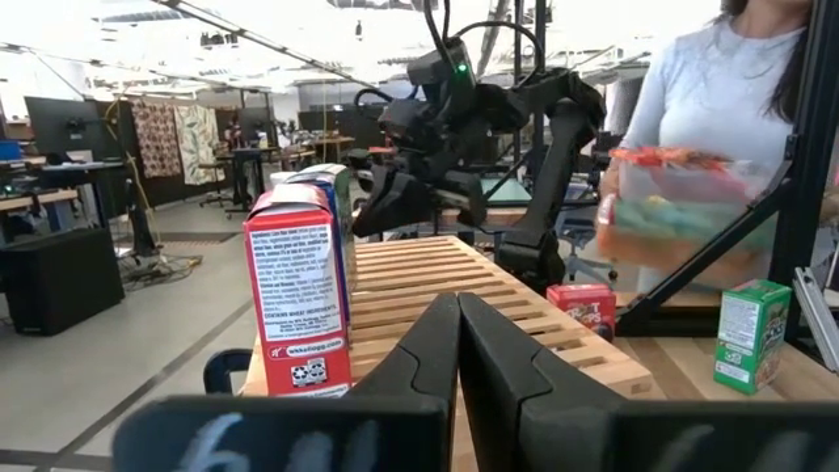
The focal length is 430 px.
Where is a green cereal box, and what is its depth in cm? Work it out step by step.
Position in the image: (755, 302)
Edge pixels: (741, 391), (758, 281)
Size in the image = sqrt((758 - 741)^2 + (391 - 281)^2) = 111 px
True size: about 13.3 cm
Distance from the camera = focal length * true size / size in the image = 430 * 13.3 / 111 = 51.5 cm
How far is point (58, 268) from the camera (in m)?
2.70
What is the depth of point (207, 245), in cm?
469.3
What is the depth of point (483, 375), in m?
0.08
